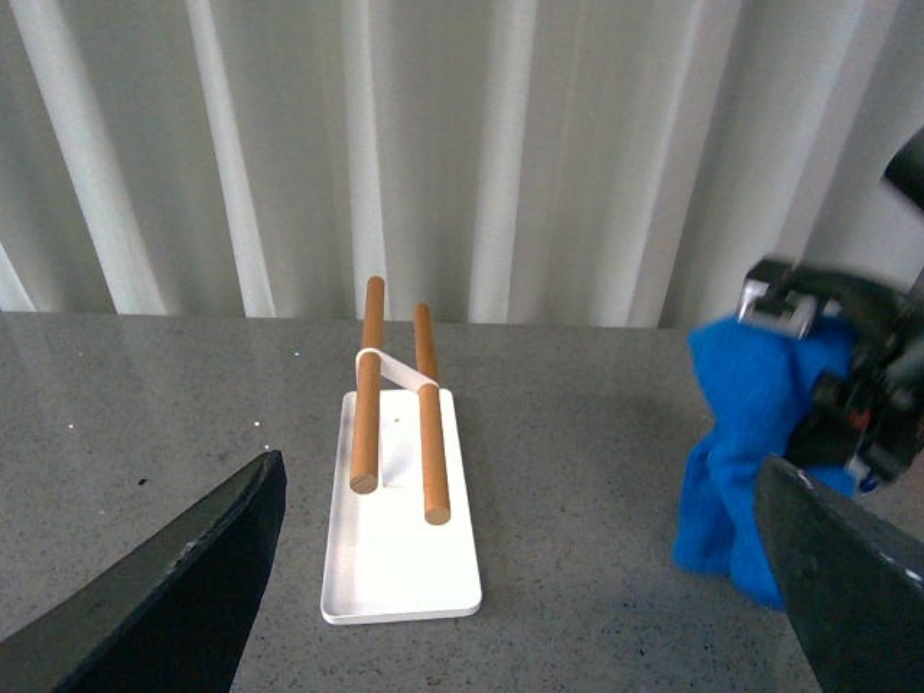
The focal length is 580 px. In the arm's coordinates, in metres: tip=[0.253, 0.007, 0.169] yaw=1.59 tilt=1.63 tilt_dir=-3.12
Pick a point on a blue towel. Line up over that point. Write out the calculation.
Blue towel: at (755, 371)
Going straight down, the gripper lands: below the image
Offset right in the image ≈ 0.145 m
Offset up in the image ≈ 0.180 m
Image right, in the arm's axes = (cos(yaw), sin(yaw)) = (cos(1.59), sin(1.59)) = (-0.019, 1.000)
Image up, in the arm's axes = (-sin(yaw), cos(yaw)) = (-1.000, -0.019)
Move = offset right * image right + offset up * image up = 0.145 * (-0.019, 1.000) + 0.180 * (-1.000, -0.019) = (-0.183, 0.142) m
New position = tip + move = (0.253, 0.007) + (-0.183, 0.142) = (0.070, 0.149) m
Length of the move = sqrt((-0.183)^2 + 0.142^2) = 0.232 m
Already lined up (within 0.02 m)? 0.232 >= 0.02, so no
